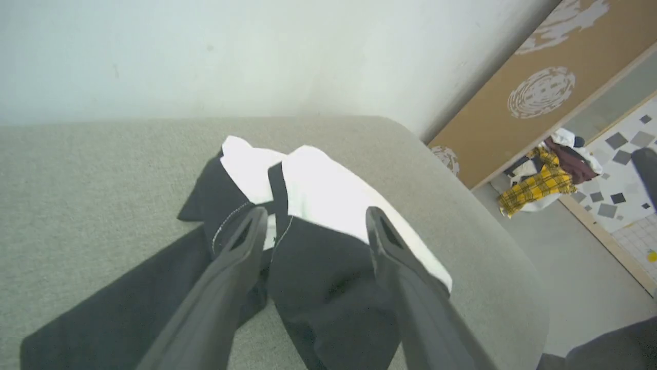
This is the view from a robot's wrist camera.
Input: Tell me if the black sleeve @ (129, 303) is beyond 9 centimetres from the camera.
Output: yep
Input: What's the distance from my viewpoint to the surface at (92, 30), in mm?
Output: Close to 290 millimetres.
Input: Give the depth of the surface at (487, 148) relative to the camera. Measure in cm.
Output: Estimated at 89.3 centimetres.
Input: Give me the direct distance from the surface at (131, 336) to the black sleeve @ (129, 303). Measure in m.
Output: They're about 0.020 metres apart.
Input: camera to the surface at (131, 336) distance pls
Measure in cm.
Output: 15.0 centimetres from the camera.
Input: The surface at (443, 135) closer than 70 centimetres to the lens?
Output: nope
